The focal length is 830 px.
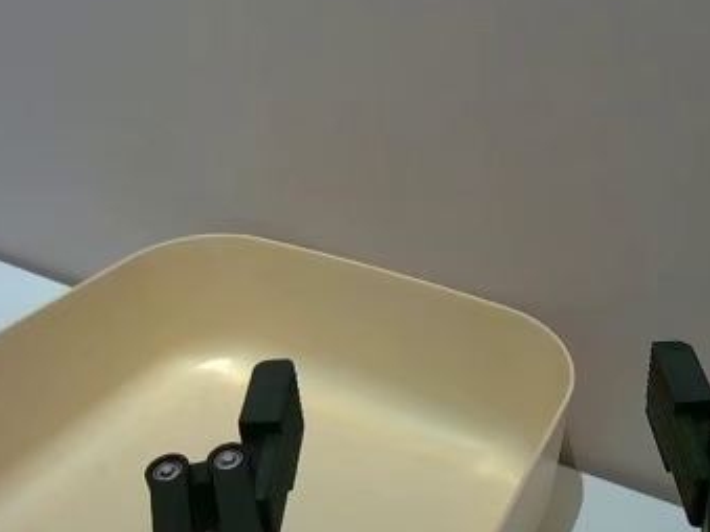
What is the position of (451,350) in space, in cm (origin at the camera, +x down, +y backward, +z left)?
(4.1, -40.6, -4.8)

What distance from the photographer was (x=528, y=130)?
33.4 centimetres

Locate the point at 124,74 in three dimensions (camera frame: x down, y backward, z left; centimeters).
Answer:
(-10.3, -44.9, 12.2)

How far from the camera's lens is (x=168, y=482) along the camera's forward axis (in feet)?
0.50

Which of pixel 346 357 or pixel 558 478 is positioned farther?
pixel 346 357

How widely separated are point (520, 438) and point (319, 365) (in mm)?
119

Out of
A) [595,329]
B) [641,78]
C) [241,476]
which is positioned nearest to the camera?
[241,476]

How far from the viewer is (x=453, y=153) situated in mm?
361

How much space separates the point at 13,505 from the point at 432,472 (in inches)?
7.56

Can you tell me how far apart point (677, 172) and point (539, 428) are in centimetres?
13.9

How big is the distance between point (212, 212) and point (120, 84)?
0.08 metres

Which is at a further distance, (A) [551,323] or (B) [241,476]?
(A) [551,323]

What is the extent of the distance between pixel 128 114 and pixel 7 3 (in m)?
0.09

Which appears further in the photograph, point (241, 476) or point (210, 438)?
point (210, 438)

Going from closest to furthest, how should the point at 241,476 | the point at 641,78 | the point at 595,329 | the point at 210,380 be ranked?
1. the point at 241,476
2. the point at 641,78
3. the point at 595,329
4. the point at 210,380

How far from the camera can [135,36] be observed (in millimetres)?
430

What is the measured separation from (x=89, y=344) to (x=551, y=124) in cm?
25.4

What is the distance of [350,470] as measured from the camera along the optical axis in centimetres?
40.7

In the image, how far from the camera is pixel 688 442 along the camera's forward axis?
0.494 ft

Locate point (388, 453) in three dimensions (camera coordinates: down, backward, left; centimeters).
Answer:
(9.1, -41.3, -1.7)

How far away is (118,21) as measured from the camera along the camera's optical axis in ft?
1.41

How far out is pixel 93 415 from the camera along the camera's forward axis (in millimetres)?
440

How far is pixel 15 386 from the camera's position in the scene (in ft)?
1.32
